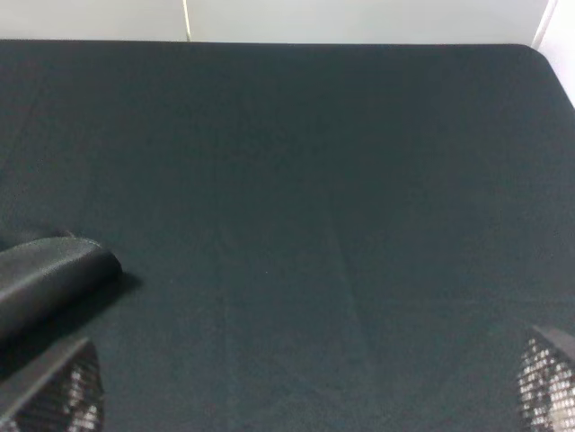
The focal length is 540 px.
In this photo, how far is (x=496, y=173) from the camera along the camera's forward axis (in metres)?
0.51

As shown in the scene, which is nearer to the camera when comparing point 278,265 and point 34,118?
point 278,265

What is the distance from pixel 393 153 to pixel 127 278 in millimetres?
277

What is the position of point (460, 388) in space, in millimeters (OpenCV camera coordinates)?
(117, 113, 366)

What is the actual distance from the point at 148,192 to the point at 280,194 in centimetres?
11.8

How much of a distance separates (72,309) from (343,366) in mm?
201

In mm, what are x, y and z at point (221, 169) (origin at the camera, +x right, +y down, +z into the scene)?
(-60, -47, 508)

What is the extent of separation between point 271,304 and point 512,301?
0.18 meters

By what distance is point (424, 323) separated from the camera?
1.310ft

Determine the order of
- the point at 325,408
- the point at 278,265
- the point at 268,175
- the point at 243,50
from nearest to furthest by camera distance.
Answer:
the point at 325,408, the point at 278,265, the point at 268,175, the point at 243,50

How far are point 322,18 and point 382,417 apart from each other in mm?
510

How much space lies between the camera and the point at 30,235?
0.44 m

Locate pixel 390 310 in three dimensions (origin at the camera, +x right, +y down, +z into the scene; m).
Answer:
(0.079, 0.068, 0.406)

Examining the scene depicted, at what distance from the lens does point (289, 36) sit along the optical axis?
70.2 centimetres

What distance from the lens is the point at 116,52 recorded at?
0.64m

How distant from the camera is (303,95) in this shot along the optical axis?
594mm

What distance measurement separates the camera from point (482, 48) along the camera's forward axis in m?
0.67

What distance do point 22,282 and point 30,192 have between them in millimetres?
135

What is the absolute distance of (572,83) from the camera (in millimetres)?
664

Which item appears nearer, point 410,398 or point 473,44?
point 410,398

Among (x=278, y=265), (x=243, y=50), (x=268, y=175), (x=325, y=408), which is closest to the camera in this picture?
(x=325, y=408)

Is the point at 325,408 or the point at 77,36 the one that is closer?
the point at 325,408

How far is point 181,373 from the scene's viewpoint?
36.8 cm
